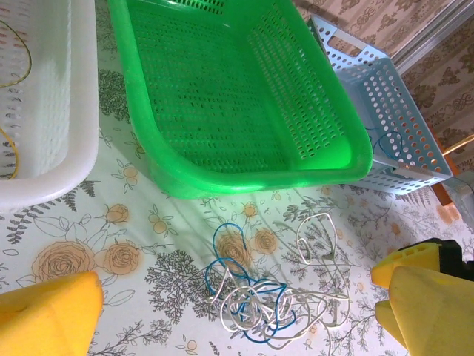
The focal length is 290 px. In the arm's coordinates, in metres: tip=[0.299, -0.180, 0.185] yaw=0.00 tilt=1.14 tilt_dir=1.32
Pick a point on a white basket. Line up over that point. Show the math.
White basket: at (49, 110)
Where the gripper would land: (137, 340)
Offset right in the picture ≈ -0.107 m
Offset up in the picture ≈ 0.149 m
Picture right, in the arm's axes = (cos(yaw), sin(yaw)) = (cos(0.00), sin(0.00)) = (1.000, 0.000)
Picture up, in the arm's axes = (-sin(yaw), cos(yaw)) = (0.000, 1.000)
Move = offset right × picture right + offset up × picture up = -0.107 × (1.000, 0.000) + 0.149 × (0.000, 1.000) = (-0.107, 0.149) m
Target = tip + move = (0.299, -0.180) + (-0.107, 0.149) = (0.192, -0.031) m
Distance to move = √((-0.107)² + 0.149²) = 0.183 m
Lined up to begin with (within 0.02 m)? 0.183 ≥ 0.02, so no
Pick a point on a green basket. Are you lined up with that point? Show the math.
Green basket: at (241, 107)
Where the gripper would land: (137, 340)
Offset right in the picture ≈ 0.081 m
Offset up in the picture ≈ 0.283 m
Picture right, in the arm's axes = (cos(yaw), sin(yaw)) = (cos(0.00), sin(0.00)) = (1.000, 0.000)
Picture up, in the arm's axes = (-sin(yaw), cos(yaw)) = (0.000, 1.000)
Move = offset right × picture right + offset up × picture up = 0.081 × (1.000, 0.000) + 0.283 × (0.000, 1.000) = (0.081, 0.283) m
Target = tip + move = (0.299, -0.180) + (0.081, 0.283) = (0.380, 0.103) m
Distance to move = √(0.081² + 0.283²) = 0.294 m
Lined up (within 0.02 m)? 0.294 ≥ 0.02, so no
